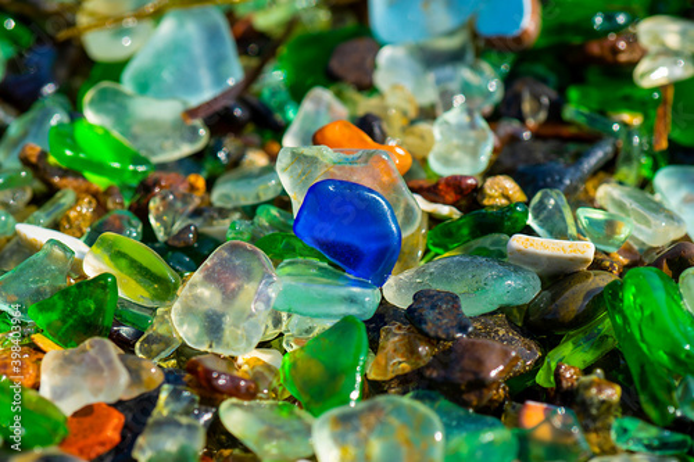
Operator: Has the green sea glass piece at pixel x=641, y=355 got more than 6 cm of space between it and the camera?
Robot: Yes.
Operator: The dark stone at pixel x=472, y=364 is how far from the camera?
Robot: 14.6 cm.
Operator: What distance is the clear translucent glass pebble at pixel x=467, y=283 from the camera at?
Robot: 16.0 cm.
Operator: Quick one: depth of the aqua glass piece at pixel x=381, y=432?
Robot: 13.2 cm.
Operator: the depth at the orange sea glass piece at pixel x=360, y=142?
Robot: 18.0 cm.
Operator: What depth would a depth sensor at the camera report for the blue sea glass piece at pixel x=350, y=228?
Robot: 15.6 cm.
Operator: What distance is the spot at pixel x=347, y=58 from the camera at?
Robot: 23.2 cm.
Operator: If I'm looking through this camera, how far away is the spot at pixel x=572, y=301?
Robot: 15.8 cm.
